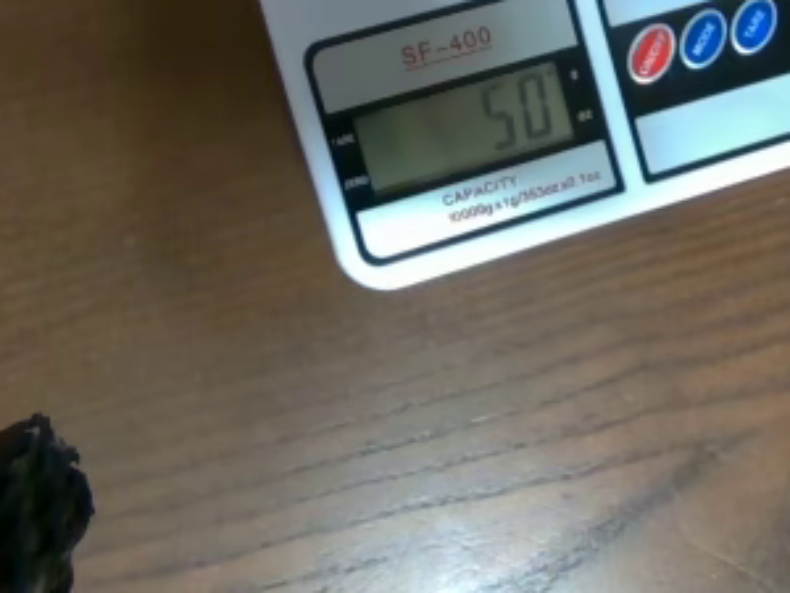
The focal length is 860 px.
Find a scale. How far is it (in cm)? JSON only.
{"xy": [567, 1], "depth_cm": 21.0}
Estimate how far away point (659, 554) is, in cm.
22.3
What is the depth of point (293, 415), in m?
0.214
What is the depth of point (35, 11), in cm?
21.4
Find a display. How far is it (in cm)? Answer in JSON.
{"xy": [456, 130], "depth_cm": 20.7}
